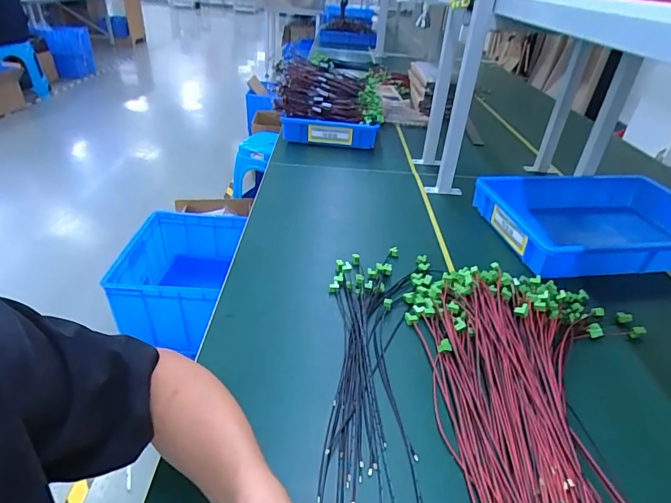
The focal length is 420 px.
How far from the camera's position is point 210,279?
141.2cm

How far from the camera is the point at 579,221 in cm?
100.5

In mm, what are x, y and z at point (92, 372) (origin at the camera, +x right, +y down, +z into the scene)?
(-193, 96, 334)

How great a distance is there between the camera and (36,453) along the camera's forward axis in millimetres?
289

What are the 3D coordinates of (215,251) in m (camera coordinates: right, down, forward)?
(-0.386, -0.001, 1.352)

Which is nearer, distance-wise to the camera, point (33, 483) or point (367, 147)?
point (33, 483)

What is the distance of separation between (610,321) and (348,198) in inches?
26.40

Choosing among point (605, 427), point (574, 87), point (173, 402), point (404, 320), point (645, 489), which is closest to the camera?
point (173, 402)

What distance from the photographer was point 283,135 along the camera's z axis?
1.17 meters

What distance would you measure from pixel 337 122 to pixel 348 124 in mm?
32

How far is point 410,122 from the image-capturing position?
149.4 centimetres

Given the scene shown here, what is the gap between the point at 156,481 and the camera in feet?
1.34

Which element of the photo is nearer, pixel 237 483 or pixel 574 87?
pixel 237 483

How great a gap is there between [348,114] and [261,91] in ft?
3.46

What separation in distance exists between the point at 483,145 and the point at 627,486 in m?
1.12

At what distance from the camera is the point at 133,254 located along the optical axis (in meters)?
1.17

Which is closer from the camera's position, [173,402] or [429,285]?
[173,402]

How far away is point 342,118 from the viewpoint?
1177 mm

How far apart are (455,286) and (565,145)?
0.76m

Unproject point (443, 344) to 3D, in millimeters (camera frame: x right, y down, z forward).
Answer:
(154, 132, 597)

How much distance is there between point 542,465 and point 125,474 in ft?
3.52

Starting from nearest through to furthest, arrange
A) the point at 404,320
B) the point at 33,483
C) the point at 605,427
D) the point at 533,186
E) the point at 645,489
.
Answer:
the point at 33,483, the point at 645,489, the point at 605,427, the point at 404,320, the point at 533,186

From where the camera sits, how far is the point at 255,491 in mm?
295
